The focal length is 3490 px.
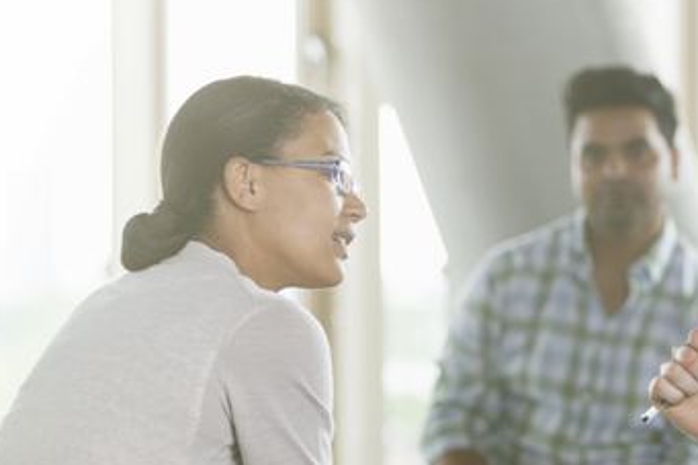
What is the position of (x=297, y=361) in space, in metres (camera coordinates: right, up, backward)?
(-0.06, -0.14, -3.81)

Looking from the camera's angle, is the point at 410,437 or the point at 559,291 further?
the point at 410,437

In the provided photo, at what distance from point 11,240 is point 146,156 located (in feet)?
1.56

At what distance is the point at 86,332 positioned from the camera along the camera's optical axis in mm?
3938

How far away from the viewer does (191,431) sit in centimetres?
377

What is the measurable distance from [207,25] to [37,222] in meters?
0.85

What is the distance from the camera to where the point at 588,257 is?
7.54 meters

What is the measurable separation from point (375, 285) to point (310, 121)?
21.6 ft

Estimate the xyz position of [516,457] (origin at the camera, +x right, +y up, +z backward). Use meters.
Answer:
(0.36, -0.48, -7.37)

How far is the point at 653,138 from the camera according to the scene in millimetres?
7545

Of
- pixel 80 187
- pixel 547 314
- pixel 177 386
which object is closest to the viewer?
pixel 177 386

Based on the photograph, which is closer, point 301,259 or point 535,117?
point 301,259

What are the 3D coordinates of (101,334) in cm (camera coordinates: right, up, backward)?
(-28, -11, -391)

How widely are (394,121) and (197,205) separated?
266 inches

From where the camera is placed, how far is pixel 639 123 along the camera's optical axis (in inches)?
297

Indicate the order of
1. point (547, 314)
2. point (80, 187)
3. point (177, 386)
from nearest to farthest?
point (177, 386)
point (547, 314)
point (80, 187)

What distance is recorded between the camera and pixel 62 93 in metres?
10.2

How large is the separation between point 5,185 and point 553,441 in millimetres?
3167

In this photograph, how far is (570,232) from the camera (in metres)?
7.61

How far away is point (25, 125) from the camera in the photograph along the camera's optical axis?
10.1 meters

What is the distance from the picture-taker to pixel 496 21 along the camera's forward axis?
27.3ft

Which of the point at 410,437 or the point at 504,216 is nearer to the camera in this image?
the point at 504,216

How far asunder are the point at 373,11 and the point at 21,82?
1.85 metres
